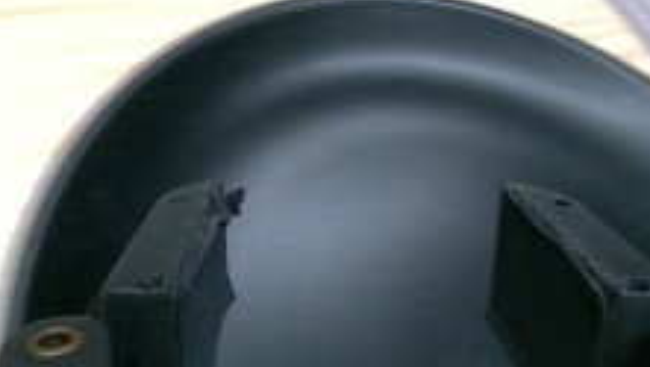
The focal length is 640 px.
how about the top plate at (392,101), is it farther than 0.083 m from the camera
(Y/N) Y
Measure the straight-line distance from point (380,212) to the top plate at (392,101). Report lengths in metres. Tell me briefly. About 0.037 m apart.
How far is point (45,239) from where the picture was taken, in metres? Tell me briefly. About 0.134 m from the camera.
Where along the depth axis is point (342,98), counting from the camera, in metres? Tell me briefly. 0.192 m from the camera.
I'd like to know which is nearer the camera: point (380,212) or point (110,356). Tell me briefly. Point (110,356), I think.
